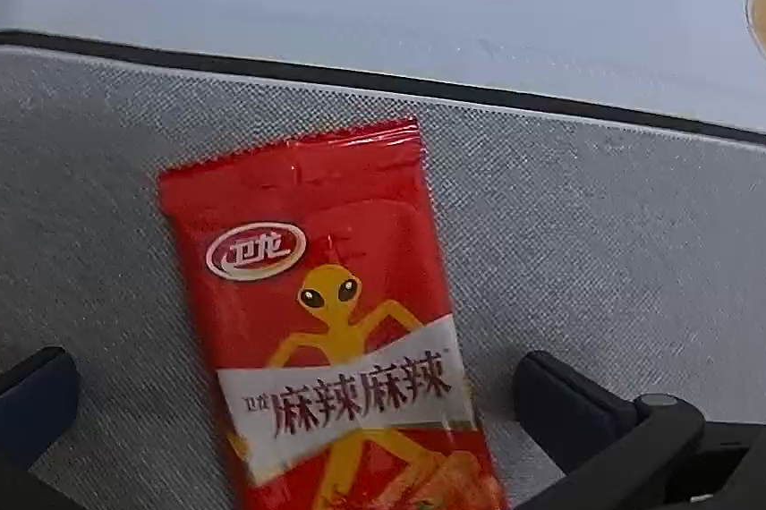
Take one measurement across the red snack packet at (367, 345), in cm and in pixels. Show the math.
Physical size ≈ 5.4 cm
Edge pixels: (216, 381), (453, 326)
Size in the image = √((453 − 216)² + (381 − 326)²) = 243 px
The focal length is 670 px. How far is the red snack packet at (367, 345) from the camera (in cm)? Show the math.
Depth = focal length × physical size ÷ size in the image = 670 × 5.4 ÷ 243 = 14.9 cm
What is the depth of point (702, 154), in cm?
17.1
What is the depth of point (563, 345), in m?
0.151
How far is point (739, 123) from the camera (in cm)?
17.5
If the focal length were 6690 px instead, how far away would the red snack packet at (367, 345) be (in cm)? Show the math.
Depth = focal length × physical size ÷ size in the image = 6690 × 5.4 ÷ 243 = 148.7 cm
